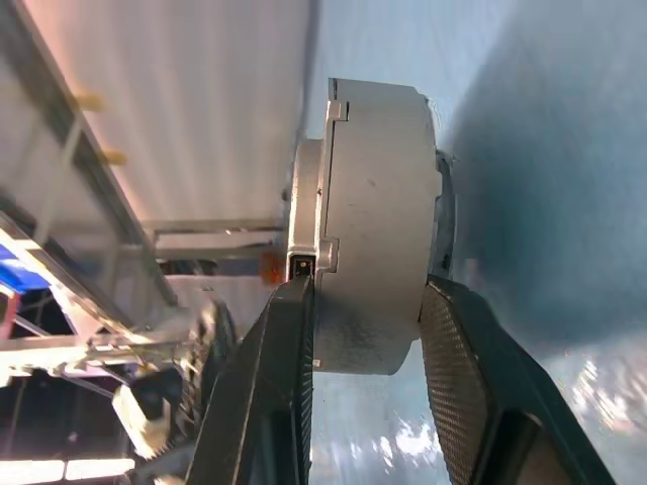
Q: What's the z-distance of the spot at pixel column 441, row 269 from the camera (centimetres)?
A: 10.7
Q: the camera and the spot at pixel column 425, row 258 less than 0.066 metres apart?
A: no
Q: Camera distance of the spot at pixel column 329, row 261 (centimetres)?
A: 9.1
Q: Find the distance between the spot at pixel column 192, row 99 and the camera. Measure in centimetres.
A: 80.0
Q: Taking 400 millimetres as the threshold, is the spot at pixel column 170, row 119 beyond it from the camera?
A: yes
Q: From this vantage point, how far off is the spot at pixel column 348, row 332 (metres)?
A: 0.096
